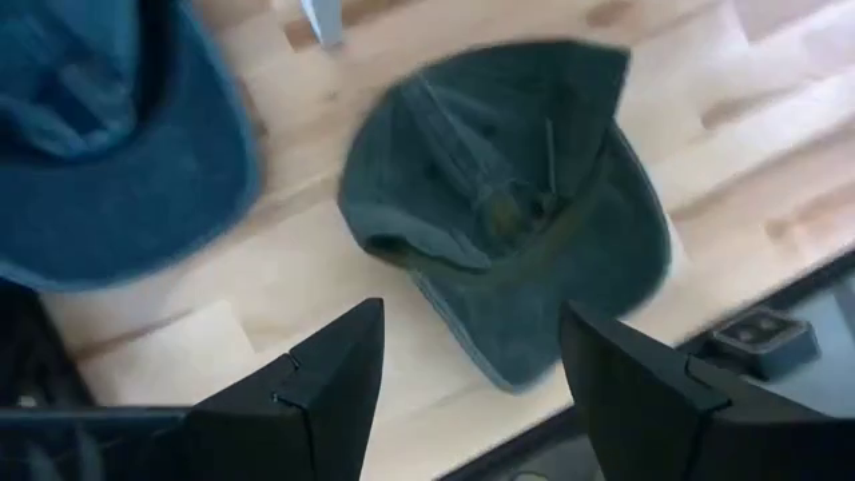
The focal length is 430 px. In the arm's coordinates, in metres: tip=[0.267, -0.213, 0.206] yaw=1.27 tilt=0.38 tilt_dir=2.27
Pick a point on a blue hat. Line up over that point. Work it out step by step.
Blue hat: pixel (115, 140)
Where the gripper would land: (398, 272)
Offset right in the image: about -0.168 m
Offset up in the image: about 0.080 m
Image right, in the arm's axes = (cos(yaw), sin(yaw)) = (cos(1.27), sin(1.27)) = (0.296, 0.955)
Image up, in the arm's axes = (-sin(yaw), cos(yaw)) = (-0.955, 0.296)
Move = offset right * image right + offset up * image up = -0.168 * (0.296, 0.955) + 0.080 * (-0.955, 0.296) = (-0.126, -0.137) m
Goal = tip + move = (0.267, -0.213) + (-0.126, -0.137) = (0.141, -0.350) m
Distance to move = sqrt((-0.126)^2 + (-0.137)^2) = 0.186 m
Lined up before the move (within 0.02 m)? 0.186 >= 0.02, so no
